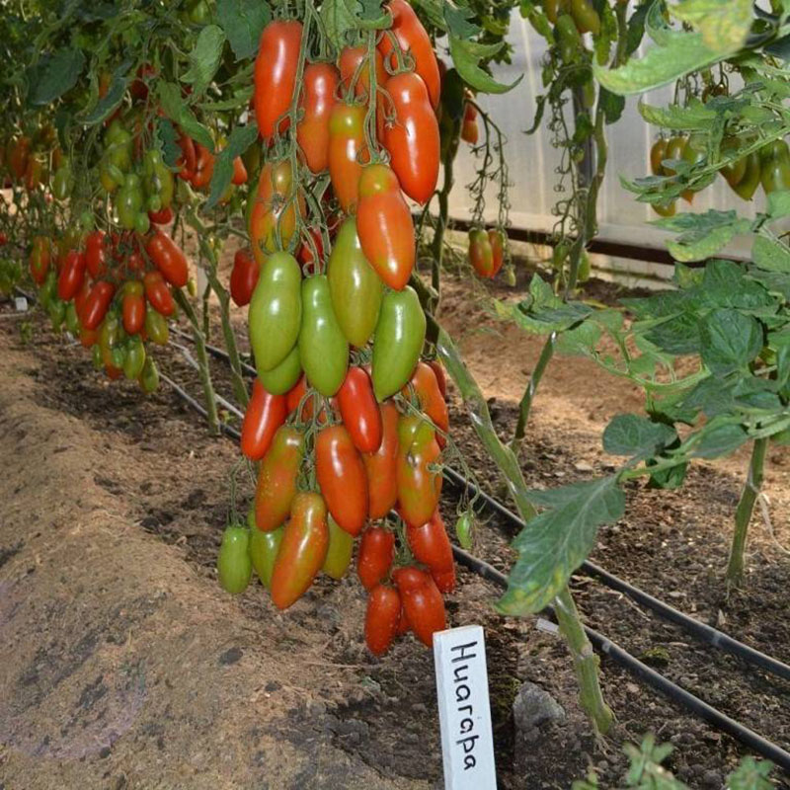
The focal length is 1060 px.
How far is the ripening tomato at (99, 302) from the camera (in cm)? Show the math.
Edges: (105, 281), (86, 330)
Physical span ≈ 12.9 cm
Apparent span = √((105 − 86)² + (330 − 281)²) = 53 px
Distance = focal length × physical span ÷ apparent span = 1060 × 12.9 ÷ 53 = 258.0 cm
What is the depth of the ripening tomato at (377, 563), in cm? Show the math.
Edges: (377, 525), (370, 591)
Physical span ≈ 9.6 cm
Apparent span = √((377 − 370)² + (591 − 525)²) = 66 px
Distance = focal length × physical span ÷ apparent span = 1060 × 9.6 ÷ 66 = 154.2 cm
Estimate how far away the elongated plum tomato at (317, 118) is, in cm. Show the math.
Edges: (323, 62), (310, 170)
Physical span ≈ 12.0 cm
Apparent span = √((323 − 310)² + (170 − 62)²) = 109 px
Distance = focal length × physical span ÷ apparent span = 1060 × 12.0 ÷ 109 = 116.7 cm
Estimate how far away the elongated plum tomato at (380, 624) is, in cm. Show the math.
Edges: (387, 584), (377, 656)
Physical span ≈ 10.6 cm
Apparent span = √((387 − 377)² + (656 − 584)²) = 73 px
Distance = focal length × physical span ÷ apparent span = 1060 × 10.6 ÷ 73 = 153.9 cm
